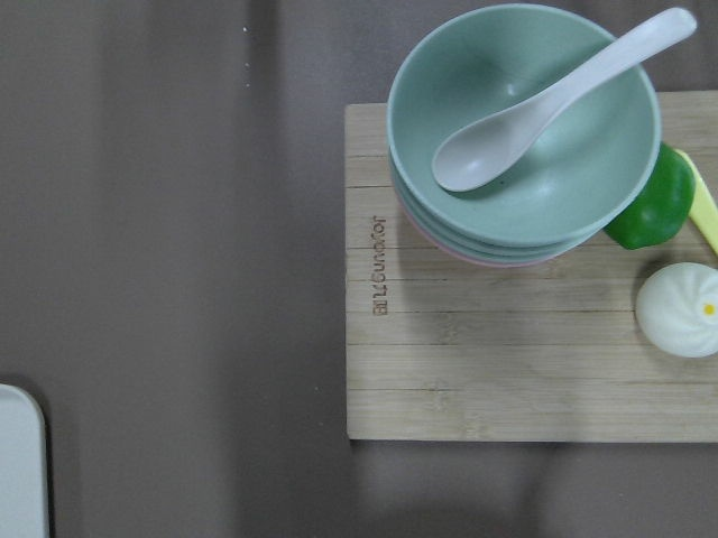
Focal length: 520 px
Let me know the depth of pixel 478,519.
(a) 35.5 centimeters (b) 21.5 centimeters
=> (a) 35.5 centimeters
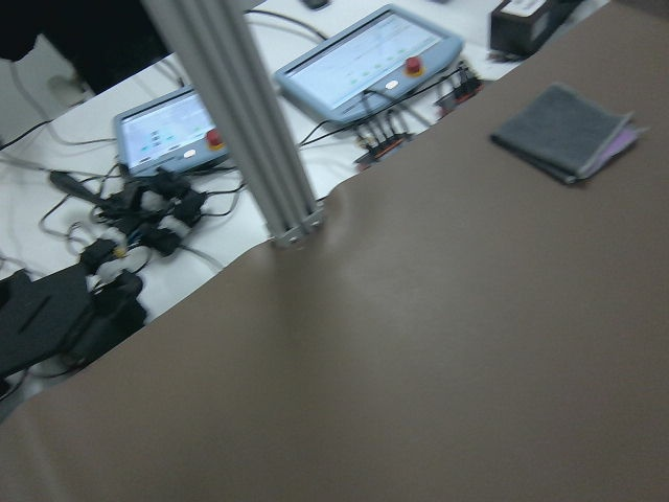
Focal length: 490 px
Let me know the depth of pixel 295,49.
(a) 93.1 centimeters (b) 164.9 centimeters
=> (a) 93.1 centimeters
